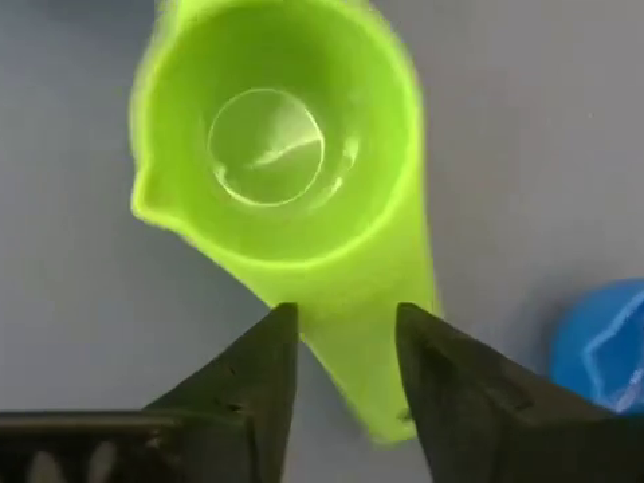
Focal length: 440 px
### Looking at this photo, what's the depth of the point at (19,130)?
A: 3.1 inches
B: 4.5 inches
B

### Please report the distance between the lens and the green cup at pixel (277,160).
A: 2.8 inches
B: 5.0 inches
B

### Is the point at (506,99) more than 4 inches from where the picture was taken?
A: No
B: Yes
B

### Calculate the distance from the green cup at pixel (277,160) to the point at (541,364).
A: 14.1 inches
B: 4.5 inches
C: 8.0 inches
B

